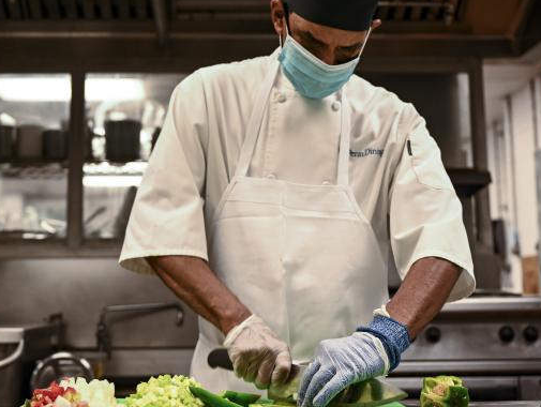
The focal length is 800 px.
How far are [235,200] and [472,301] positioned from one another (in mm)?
1527

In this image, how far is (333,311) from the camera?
1.68 metres

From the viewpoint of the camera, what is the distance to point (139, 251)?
62.3 inches

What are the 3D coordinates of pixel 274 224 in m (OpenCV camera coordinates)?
(0.01, 0.04, 1.69)

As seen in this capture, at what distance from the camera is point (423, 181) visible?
1666mm

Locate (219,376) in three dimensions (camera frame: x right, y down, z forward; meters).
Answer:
(-0.11, 0.37, 1.69)

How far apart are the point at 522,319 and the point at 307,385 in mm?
1921

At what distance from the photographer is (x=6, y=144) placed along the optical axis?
3522 mm

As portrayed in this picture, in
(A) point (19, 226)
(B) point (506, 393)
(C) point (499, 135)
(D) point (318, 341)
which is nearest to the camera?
(D) point (318, 341)

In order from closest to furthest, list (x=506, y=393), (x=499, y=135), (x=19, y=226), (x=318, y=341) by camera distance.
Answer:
(x=318, y=341), (x=506, y=393), (x=19, y=226), (x=499, y=135)

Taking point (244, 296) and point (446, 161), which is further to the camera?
point (446, 161)

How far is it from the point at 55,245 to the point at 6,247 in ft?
0.70

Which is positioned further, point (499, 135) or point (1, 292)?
point (499, 135)

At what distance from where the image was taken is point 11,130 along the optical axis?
3.53 m

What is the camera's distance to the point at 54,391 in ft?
3.77

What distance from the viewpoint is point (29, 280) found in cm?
359

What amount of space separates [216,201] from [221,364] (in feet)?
1.28

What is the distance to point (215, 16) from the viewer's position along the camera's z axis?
12.0ft

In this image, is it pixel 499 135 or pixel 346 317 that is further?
pixel 499 135

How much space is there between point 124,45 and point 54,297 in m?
1.19

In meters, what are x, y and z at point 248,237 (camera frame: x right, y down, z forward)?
(-0.05, 0.07, 1.69)

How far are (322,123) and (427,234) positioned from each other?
1.15 feet

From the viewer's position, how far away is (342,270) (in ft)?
5.55
